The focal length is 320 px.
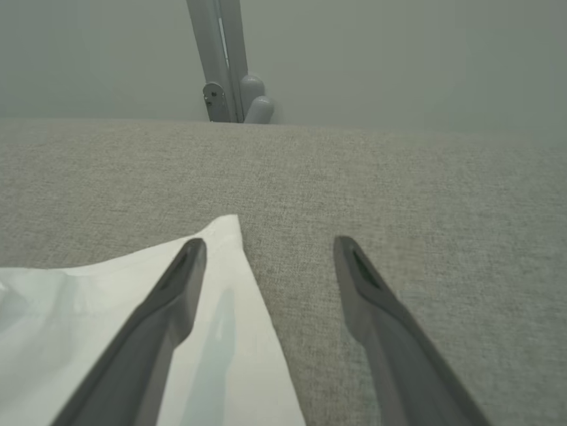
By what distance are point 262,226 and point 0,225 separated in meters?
0.150

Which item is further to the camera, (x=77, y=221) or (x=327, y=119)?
(x=327, y=119)

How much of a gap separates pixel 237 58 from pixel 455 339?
0.489 meters

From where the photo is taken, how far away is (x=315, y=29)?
460 millimetres

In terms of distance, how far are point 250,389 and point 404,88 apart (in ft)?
1.664

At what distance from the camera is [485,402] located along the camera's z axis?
4.60 inches

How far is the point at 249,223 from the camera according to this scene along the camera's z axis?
172 mm

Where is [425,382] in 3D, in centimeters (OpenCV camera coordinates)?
(2.7, 3.3, 6.3)

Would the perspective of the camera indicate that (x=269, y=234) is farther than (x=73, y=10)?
No

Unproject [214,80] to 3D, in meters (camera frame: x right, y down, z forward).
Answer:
(-0.114, -0.218, 0.526)

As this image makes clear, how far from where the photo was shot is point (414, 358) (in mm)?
68

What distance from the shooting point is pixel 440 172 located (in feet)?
0.671

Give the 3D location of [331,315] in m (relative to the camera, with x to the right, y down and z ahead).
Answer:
(0.020, 0.044, 0.137)

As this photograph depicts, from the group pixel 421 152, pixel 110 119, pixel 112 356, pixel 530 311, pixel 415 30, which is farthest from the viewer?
pixel 415 30

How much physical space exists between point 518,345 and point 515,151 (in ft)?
0.464

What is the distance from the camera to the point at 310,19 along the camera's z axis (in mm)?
450

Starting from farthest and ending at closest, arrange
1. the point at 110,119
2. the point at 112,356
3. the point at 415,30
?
1. the point at 415,30
2. the point at 110,119
3. the point at 112,356

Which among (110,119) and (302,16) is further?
(302,16)

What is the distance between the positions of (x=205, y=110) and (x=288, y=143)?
0.395 m

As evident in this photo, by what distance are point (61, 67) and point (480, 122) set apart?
2.293ft

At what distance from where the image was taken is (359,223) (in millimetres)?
174

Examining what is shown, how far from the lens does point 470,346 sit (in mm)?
130

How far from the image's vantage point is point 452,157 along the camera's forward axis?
216mm
